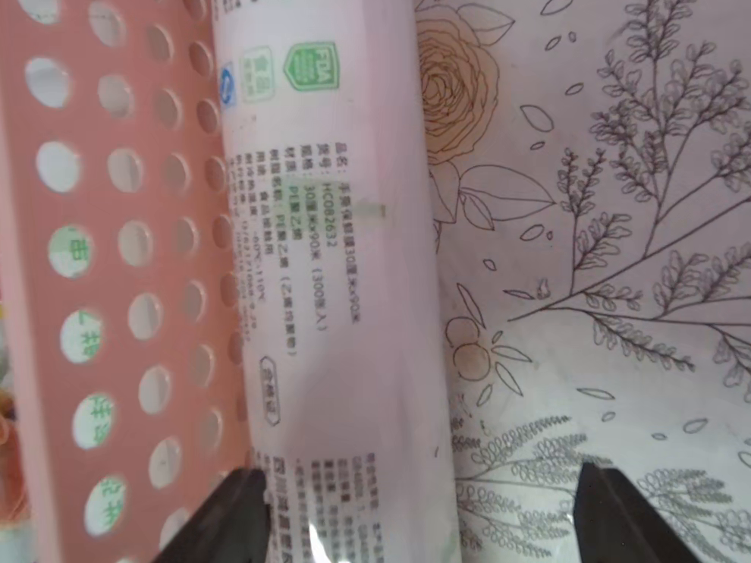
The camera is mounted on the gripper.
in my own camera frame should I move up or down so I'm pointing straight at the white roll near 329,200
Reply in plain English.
Shift up, then it points at the white roll near 329,200.
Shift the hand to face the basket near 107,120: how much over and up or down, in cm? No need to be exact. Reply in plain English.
Translate 6 cm left and 6 cm up.
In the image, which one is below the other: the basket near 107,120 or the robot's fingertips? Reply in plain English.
The robot's fingertips appear below the basket near 107,120 in the image.
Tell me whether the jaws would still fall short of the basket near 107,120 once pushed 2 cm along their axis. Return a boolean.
true
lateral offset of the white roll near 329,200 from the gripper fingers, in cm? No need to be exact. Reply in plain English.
2 cm left, more or less.
